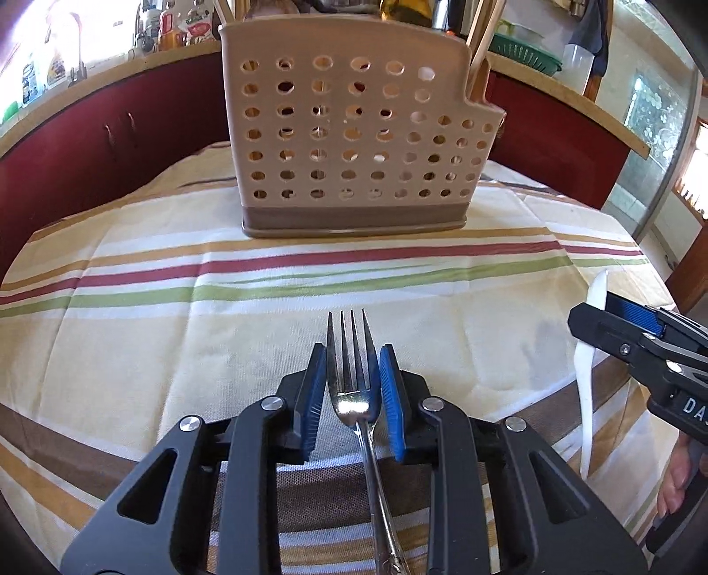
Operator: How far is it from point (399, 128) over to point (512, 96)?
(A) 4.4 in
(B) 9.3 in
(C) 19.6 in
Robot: (C) 19.6 in
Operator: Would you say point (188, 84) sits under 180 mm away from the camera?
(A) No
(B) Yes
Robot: (A) No
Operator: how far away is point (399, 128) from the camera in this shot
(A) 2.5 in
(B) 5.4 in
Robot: (B) 5.4 in
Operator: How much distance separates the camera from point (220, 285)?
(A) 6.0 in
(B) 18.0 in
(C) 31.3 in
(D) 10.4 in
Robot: (A) 6.0 in
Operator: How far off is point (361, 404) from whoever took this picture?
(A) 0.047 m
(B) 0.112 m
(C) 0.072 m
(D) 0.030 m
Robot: (B) 0.112 m
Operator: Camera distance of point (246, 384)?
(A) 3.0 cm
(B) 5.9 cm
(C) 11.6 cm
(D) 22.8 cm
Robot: (C) 11.6 cm
